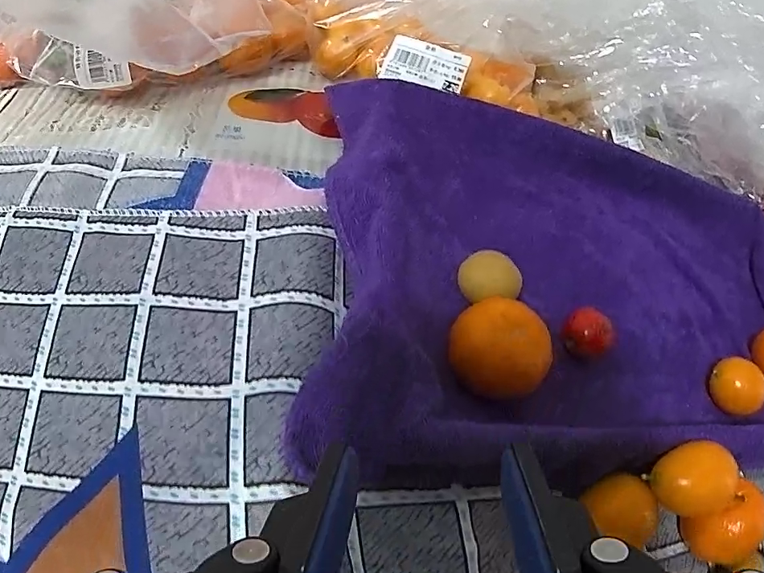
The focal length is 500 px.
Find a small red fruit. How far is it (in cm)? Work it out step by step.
Location: (586, 330)
Endpoints: (569, 315), (605, 351)
Apparent size = sqrt((605 - 569)^2 + (351 - 315)^2) = 51 px
True size ≈ 2.4 cm
Distance = focal length * true size / apparent size = 500 * 2.4 / 51 = 23.5 cm
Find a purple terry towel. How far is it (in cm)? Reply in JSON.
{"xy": [438, 178], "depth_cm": 25.4}
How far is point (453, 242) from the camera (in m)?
0.24
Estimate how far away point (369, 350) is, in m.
0.15
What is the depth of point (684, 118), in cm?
30.8
